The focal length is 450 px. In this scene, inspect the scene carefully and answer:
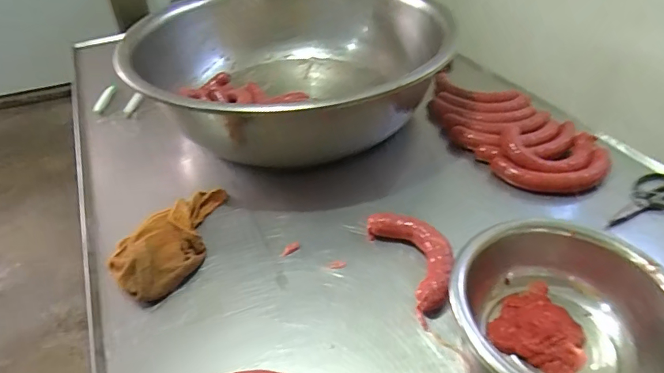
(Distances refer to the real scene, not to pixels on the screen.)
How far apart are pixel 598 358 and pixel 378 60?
3.091 feet

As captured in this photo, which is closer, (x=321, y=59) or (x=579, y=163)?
(x=579, y=163)

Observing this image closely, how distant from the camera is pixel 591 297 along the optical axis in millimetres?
620

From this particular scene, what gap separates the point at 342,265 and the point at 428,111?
532mm

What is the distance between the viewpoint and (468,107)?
1056 mm

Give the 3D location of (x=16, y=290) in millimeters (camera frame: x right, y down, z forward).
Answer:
(-1132, 375, 1615)

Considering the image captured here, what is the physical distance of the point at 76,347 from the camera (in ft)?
4.85

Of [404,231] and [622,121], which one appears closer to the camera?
[404,231]

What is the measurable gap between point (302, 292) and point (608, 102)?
5.673 ft

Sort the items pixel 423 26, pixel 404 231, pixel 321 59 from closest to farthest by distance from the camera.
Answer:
1. pixel 404 231
2. pixel 423 26
3. pixel 321 59

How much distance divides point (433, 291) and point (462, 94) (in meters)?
0.60

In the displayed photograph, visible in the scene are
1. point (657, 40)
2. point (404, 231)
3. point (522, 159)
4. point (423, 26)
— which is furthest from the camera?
point (657, 40)

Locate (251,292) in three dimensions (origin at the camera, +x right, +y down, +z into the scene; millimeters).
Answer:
(-139, 183, 781)

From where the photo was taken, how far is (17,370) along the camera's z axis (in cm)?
145.3

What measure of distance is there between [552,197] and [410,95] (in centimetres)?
34.4

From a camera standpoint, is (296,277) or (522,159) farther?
(522,159)

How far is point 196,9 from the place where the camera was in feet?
3.71

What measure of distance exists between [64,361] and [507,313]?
1.43 metres

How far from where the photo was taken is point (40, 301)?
157.8cm

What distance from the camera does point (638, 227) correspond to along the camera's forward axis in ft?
2.63

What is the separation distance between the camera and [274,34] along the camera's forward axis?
1.27m

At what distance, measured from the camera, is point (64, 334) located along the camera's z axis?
1506 millimetres

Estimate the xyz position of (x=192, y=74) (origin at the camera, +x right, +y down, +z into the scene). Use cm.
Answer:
(-43.0, -34.6, 139.0)
